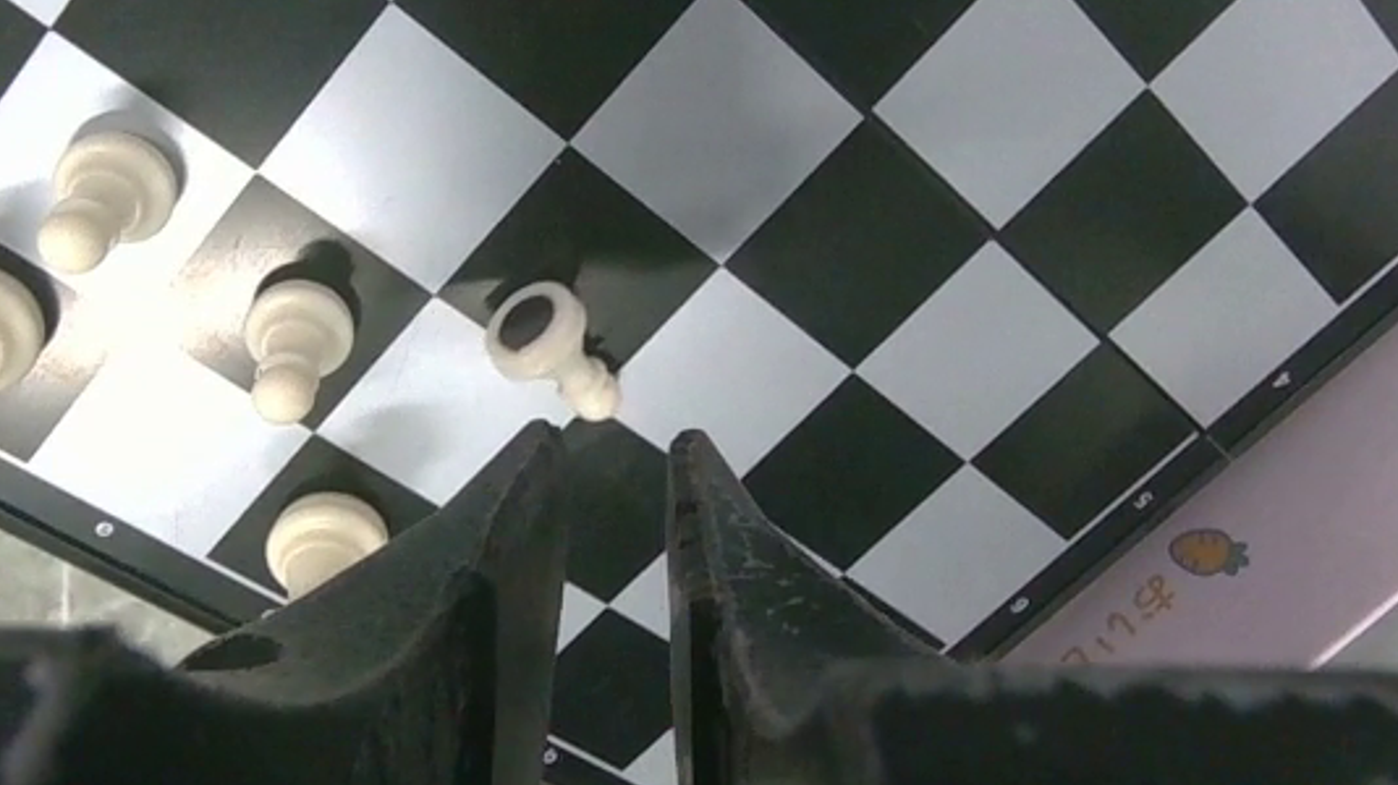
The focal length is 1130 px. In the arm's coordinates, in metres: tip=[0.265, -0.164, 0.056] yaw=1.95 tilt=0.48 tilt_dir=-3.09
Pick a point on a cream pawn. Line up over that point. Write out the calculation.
Cream pawn: at (551, 341)
Going straight down, the gripper lands at: (592, 340)
Offset right in the image ≈ -0.007 m
Offset up in the image ≈ 0.002 m
Image right, in the arm's axes = (cos(yaw), sin(yaw)) = (cos(1.95), sin(1.95)) = (-0.370, 0.929)
Image up, in the arm's axes = (-sin(yaw), cos(yaw)) = (-0.929, -0.370)
Move = offset right × image right + offset up × image up = -0.007 × (-0.370, 0.929) + 0.002 × (-0.929, -0.370) = (0.001, -0.007) m
New position = tip + move = (0.265, -0.164) + (0.001, -0.007) = (0.266, -0.171) m
Distance to move = √(0.001² + (-0.007)²) = 0.007 m
Lined up already (within 0.02 m)? 0.007 < 0.02, so yes
